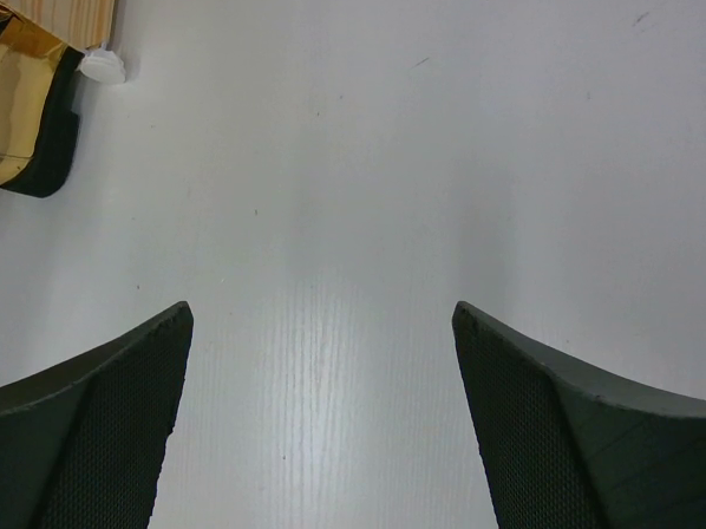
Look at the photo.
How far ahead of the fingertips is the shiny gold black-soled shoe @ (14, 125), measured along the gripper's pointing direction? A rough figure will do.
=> About 9 in.
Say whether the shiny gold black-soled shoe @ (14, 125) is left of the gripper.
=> Yes.
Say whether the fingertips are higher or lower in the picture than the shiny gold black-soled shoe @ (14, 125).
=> Lower.
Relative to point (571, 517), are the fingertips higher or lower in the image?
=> Higher.
